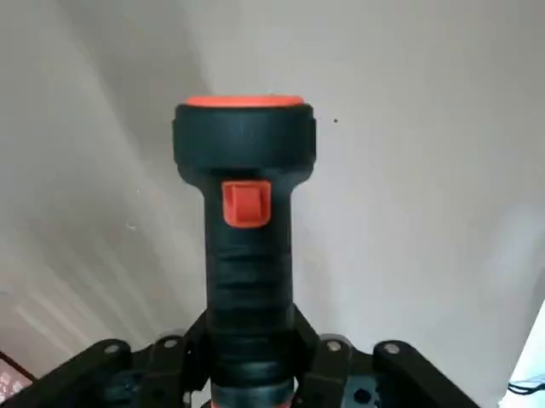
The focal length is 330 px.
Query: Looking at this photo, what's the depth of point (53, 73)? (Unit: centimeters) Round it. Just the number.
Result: 24
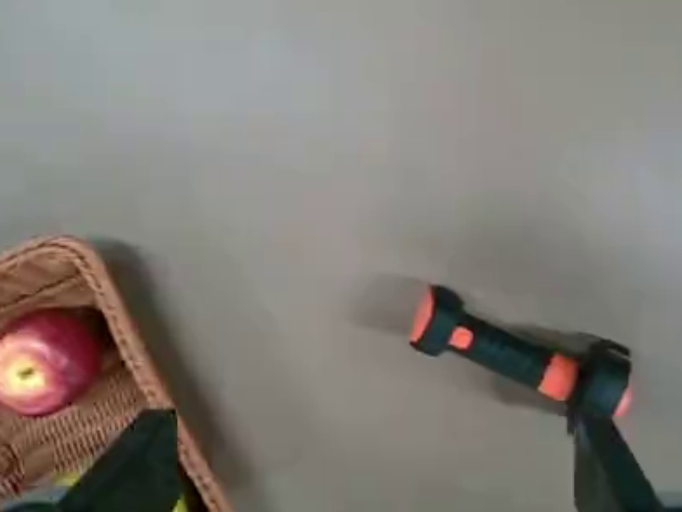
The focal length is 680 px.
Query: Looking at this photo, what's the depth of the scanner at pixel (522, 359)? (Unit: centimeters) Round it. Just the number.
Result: 50
